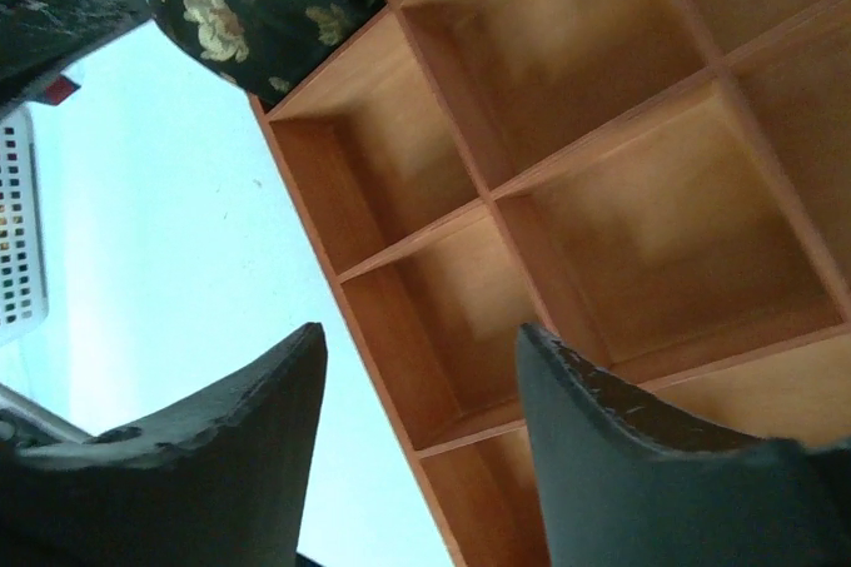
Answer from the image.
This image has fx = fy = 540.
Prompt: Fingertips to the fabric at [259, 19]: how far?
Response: That's about 5.7 inches.

